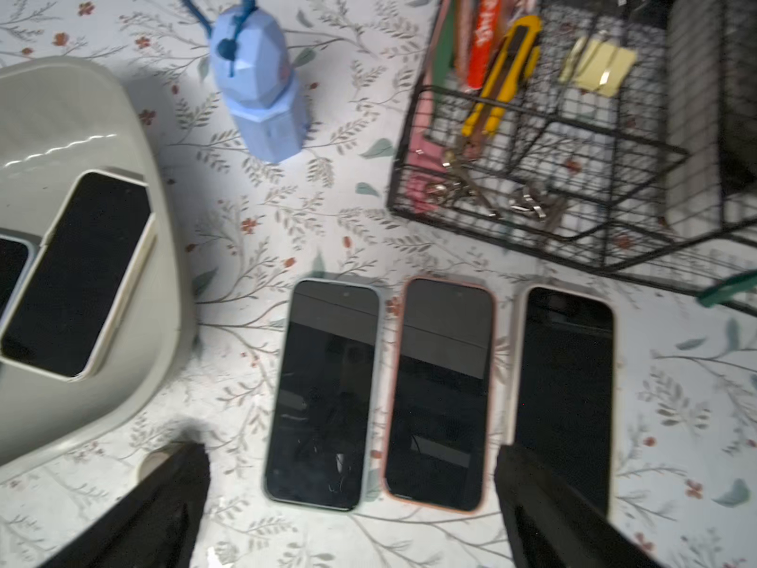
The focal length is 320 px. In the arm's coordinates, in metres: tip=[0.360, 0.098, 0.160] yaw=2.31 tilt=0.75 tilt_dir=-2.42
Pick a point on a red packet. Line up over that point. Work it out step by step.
Red packet: at (485, 34)
Spot straight below the gripper: (357, 414)
Gap right in the image ≈ 0.092 m
Gap up in the image ≈ 0.253 m
Image right, in the arm's axes = (cos(yaw), sin(yaw)) = (cos(2.31), sin(2.31)) = (-0.674, 0.739)
Image up, in the arm's axes = (-sin(yaw), cos(yaw)) = (-0.739, -0.674)
Move = gap right × image right + gap up × image up = 0.092 × (-0.674, 0.739) + 0.253 × (-0.739, -0.674) = (-0.249, -0.103) m
Target = tip + move = (0.360, 0.098) + (-0.249, -0.103) = (0.111, -0.005) m
Distance to move = √((-0.249)² + (-0.103)²) = 0.269 m
Lined up already (within 0.02 m)? 0.269 ≥ 0.02, so no
